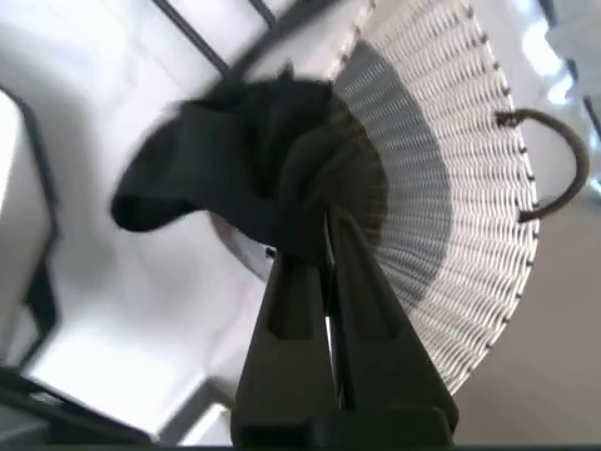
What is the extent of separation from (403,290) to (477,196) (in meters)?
0.199

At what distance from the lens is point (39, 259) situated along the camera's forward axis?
0.470 m

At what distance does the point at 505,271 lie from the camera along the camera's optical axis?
56.8cm

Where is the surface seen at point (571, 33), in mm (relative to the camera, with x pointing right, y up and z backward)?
(721, 512, -1094)

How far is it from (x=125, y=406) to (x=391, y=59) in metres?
0.783

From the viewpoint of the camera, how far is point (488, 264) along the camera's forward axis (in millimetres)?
590

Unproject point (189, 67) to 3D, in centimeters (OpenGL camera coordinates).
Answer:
(-20.7, 29.6, -74.0)

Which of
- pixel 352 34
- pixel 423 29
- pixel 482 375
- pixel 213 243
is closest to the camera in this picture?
pixel 352 34

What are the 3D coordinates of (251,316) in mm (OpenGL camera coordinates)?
(-108, -194, -863)

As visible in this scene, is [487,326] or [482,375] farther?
[482,375]

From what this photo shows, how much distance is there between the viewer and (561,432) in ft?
2.928

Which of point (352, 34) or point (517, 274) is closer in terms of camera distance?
point (352, 34)

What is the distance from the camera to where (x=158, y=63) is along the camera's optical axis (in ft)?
2.346

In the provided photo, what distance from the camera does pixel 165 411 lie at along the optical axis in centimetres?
81.2

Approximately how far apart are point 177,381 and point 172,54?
0.638 metres

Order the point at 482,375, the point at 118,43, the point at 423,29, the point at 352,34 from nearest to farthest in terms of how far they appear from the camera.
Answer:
the point at 352,34, the point at 423,29, the point at 118,43, the point at 482,375

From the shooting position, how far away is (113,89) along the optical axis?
0.688m

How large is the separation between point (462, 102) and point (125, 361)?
2.401ft

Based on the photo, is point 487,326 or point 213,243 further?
point 213,243

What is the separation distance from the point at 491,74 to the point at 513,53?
2.574 feet

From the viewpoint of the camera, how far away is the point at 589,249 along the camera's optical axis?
3.581 feet

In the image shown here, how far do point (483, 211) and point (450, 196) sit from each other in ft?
0.215

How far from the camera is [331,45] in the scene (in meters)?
0.409
